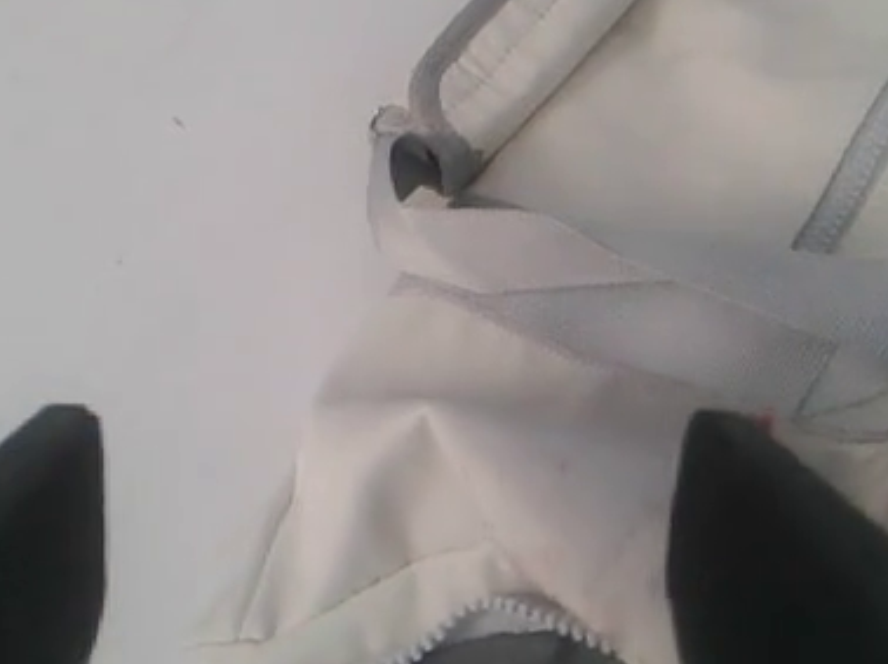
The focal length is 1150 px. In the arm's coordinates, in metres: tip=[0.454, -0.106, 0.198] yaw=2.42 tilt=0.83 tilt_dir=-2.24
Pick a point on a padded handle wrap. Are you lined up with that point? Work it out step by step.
Padded handle wrap: pixel (550, 12)
Where the gripper would land if it went straight down: (420, 630)
Error right in the image ≈ 0.046 m
Error up in the image ≈ 0.199 m
Image right, in the arm's axes = (cos(yaw), sin(yaw)) = (cos(2.42), sin(2.42)) = (-0.751, 0.661)
Image up, in the arm's axes = (-sin(yaw), cos(yaw)) = (-0.661, -0.751)
Move = error right * image right + error up * image up = 0.046 * (-0.751, 0.661) + 0.199 * (-0.661, -0.751) = (-0.166, -0.119) m
New position = tip + move = (0.454, -0.106) + (-0.166, -0.119) = (0.288, -0.225) m
Distance to move = sqrt((-0.166)^2 + (-0.119)^2) = 0.204 m
Lined up (within 0.02 m)? 0.204 >= 0.02, so no
